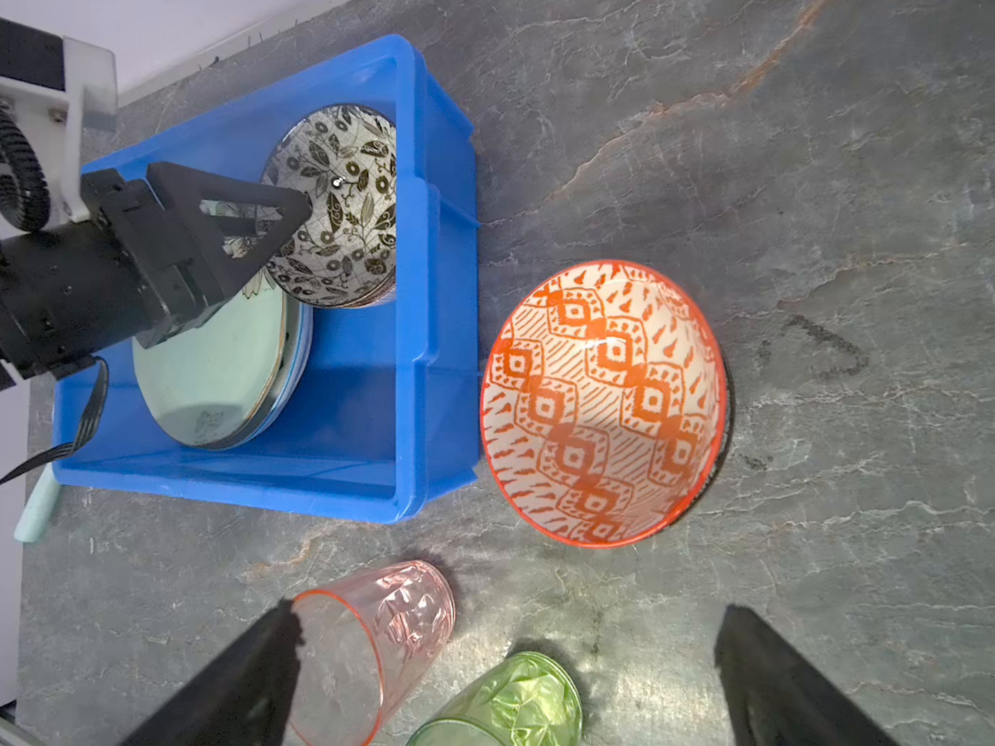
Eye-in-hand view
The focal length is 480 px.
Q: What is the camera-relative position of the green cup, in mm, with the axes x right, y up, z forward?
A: (-4, -163, 223)
